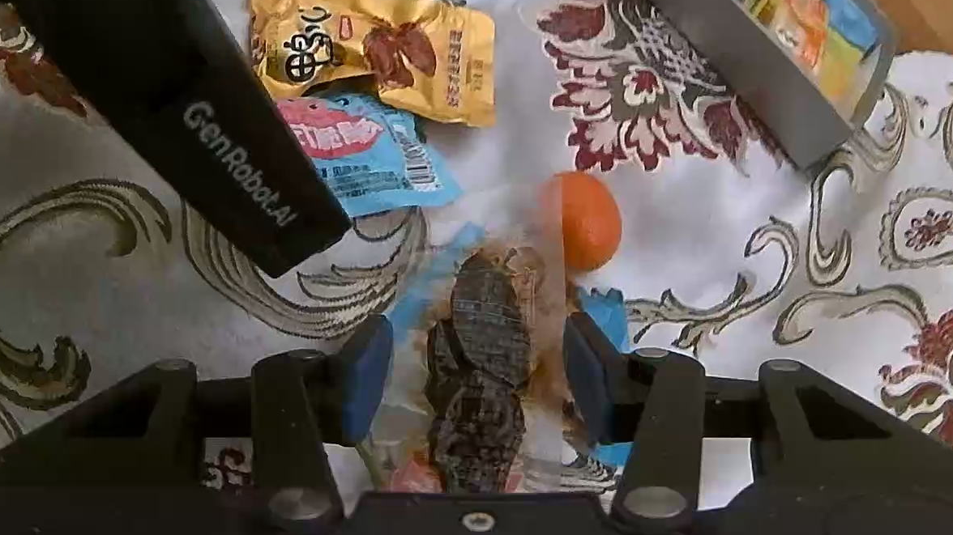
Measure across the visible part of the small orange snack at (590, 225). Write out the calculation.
Physical size ≈ 3.6 cm
Opposite edges: (584, 173), (596, 268)
Apparent size = √((596 - 584)² + (268 - 173)²) = 96 px
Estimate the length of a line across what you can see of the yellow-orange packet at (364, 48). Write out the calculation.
Physical size ≈ 9.8 cm
Opposite edges: (252, 33), (492, 67)
Apparent size = √((492 - 252)² + (67 - 33)²) = 242 px
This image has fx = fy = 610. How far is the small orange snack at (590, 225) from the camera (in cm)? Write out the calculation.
Distance = focal length × physical size / apparent size = 610 × 3.6 / 96 = 22.9 cm
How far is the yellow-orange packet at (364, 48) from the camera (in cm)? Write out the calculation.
Distance = focal length × physical size / apparent size = 610 × 9.8 / 242 = 24.7 cm
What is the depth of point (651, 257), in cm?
24.0
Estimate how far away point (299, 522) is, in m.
0.05
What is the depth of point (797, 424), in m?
0.07
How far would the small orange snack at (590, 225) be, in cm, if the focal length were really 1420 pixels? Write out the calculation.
Distance = focal length × physical size / apparent size = 1420 × 3.6 / 96 = 53.2 cm
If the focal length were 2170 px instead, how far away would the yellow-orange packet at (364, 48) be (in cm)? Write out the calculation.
Distance = focal length × physical size / apparent size = 2170 × 9.8 / 242 = 87.9 cm
